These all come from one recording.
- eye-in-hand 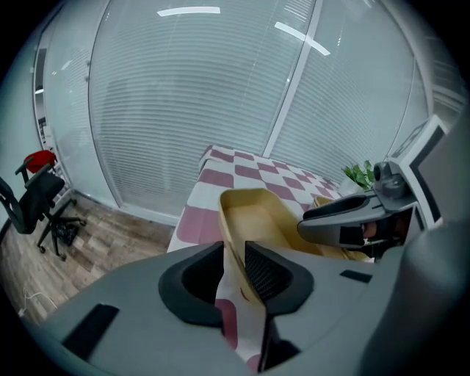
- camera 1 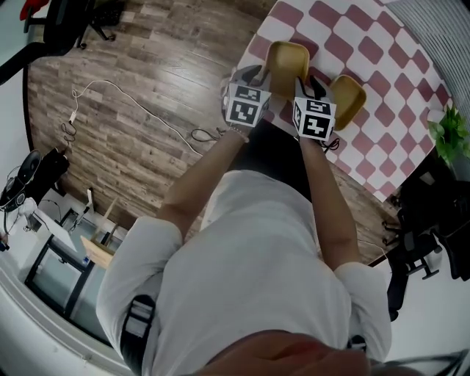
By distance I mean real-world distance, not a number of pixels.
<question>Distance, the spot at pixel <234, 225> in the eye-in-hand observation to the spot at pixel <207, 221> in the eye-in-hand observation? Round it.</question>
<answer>~0.04 meters</answer>
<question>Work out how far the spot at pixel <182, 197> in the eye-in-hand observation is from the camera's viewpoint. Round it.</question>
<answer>~0.67 meters</answer>
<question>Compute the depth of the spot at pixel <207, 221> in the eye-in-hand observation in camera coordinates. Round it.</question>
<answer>~0.16 meters</answer>
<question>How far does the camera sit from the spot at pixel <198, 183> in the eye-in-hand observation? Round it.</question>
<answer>~0.23 meters</answer>
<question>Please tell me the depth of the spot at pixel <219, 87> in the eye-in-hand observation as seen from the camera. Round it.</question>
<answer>~0.34 meters</answer>
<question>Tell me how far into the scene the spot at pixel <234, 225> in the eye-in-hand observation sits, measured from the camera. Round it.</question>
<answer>~0.15 meters</answer>
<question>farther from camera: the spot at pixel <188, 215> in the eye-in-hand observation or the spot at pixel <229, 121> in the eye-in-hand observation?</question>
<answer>the spot at pixel <229, 121> in the eye-in-hand observation</answer>
